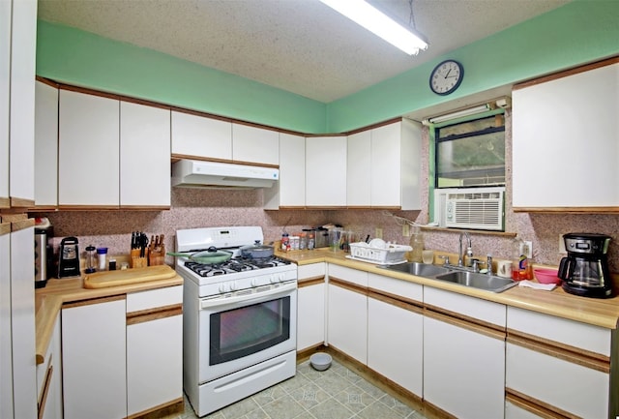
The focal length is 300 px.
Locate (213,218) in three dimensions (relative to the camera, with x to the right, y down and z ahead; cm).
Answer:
(-91, 8, 280)

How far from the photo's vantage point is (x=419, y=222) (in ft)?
9.14

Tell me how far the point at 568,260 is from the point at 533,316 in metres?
0.49

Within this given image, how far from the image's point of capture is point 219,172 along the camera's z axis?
232cm

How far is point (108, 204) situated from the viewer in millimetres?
2055

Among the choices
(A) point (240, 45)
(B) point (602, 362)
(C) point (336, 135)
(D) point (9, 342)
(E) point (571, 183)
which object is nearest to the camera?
(D) point (9, 342)

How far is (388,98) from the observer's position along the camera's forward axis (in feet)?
8.95

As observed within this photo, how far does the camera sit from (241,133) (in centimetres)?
266

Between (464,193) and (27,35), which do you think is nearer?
(27,35)

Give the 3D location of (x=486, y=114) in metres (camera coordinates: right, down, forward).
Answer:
(1.42, -0.76, 2.39)

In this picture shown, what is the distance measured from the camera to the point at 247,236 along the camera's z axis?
289cm

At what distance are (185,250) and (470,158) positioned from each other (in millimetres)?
2553

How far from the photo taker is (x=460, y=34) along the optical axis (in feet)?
6.68

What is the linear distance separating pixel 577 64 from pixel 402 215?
1.64m

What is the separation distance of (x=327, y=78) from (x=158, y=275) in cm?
218

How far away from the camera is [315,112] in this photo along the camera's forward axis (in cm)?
334

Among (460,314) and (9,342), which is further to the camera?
(460,314)

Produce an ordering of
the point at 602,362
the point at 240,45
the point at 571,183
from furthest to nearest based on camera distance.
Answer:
the point at 240,45
the point at 571,183
the point at 602,362

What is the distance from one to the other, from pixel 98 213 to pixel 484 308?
2.70 metres

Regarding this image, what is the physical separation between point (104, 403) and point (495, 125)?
328 cm

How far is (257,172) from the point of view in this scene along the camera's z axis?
2561 mm

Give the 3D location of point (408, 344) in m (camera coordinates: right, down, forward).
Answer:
(0.69, 0.94, 2.06)

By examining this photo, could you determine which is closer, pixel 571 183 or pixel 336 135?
pixel 571 183
